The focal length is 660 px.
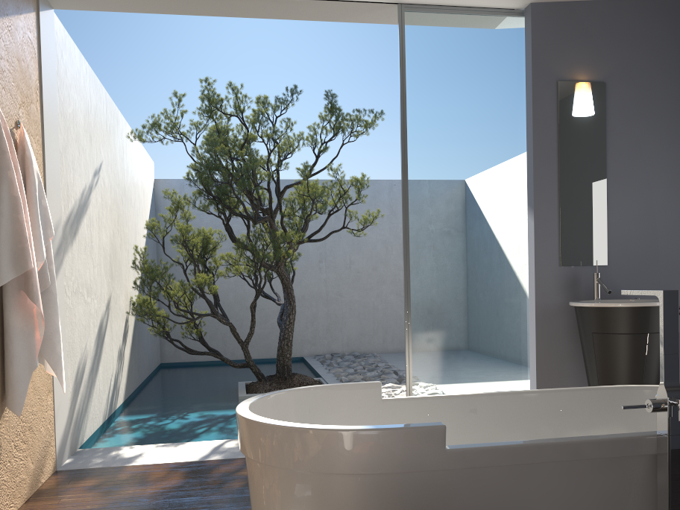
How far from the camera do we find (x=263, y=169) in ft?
22.3

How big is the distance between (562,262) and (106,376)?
3.93 metres

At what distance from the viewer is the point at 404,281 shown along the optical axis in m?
4.48

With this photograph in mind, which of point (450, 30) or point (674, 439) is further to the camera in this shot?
point (450, 30)

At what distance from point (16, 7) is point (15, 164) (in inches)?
40.3

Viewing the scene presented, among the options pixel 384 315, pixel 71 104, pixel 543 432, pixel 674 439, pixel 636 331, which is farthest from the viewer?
pixel 384 315

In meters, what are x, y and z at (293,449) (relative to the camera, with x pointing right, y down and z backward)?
(-0.14, 0.58, -1.92)

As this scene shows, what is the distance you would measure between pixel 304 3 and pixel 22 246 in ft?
8.02

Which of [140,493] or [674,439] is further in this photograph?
[140,493]

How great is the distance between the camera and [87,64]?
561 centimetres

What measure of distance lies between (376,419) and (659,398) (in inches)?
44.7

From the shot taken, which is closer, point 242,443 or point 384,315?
point 242,443

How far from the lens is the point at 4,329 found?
3.24 m

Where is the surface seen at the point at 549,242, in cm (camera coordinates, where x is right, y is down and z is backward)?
(145, -8, -455)

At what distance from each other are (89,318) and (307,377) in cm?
282

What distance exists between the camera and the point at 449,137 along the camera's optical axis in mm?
4593

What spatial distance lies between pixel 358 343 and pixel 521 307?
591 cm

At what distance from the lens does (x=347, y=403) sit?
8.86 ft

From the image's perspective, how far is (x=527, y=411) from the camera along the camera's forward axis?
282 centimetres

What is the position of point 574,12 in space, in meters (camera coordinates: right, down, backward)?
(1.61, -1.66, -4.65)

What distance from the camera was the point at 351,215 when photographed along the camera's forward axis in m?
6.52

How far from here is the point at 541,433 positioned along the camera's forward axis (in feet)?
9.25

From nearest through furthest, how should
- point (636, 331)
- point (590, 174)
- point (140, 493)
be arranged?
point (140, 493), point (636, 331), point (590, 174)
